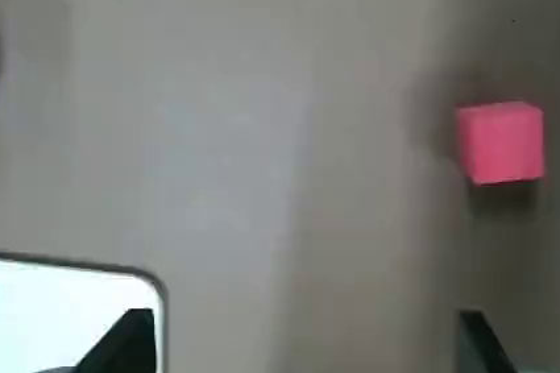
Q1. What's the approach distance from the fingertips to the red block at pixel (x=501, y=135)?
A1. For the fingertips to be even with the red block at pixel (x=501, y=135), the arm must advance 28.8 cm.

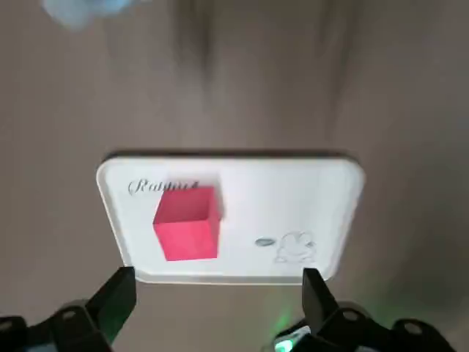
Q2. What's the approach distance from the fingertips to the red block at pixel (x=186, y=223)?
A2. For the fingertips to be even with the red block at pixel (x=186, y=223), the arm must advance 14.3 cm.

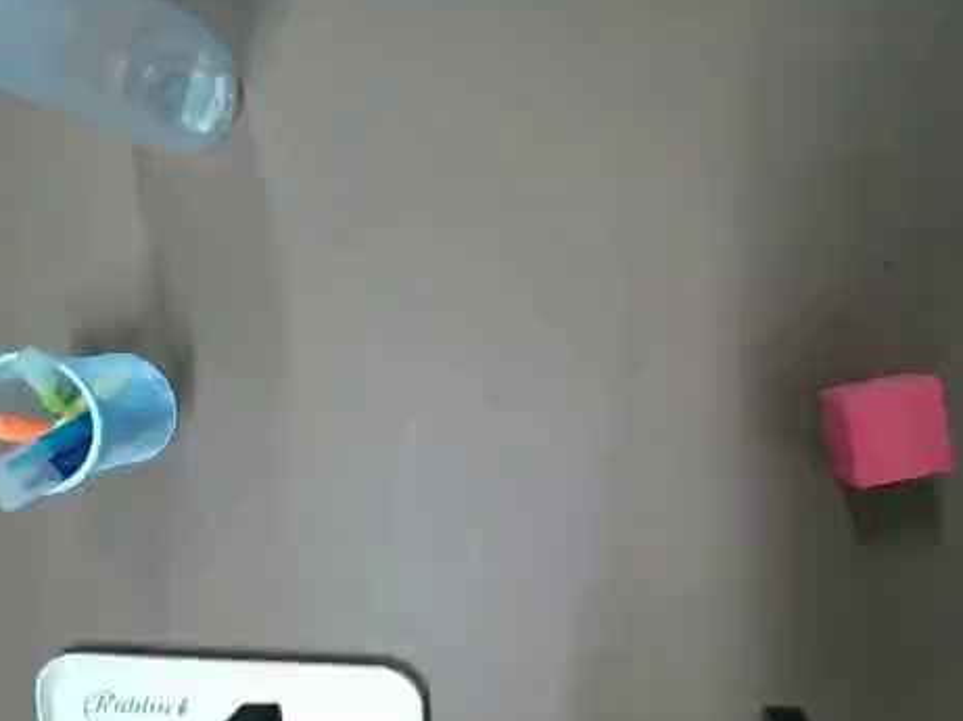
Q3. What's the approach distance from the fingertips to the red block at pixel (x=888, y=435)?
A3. For the fingertips to be even with the red block at pixel (x=888, y=435), the arm must advance 36.6 cm.

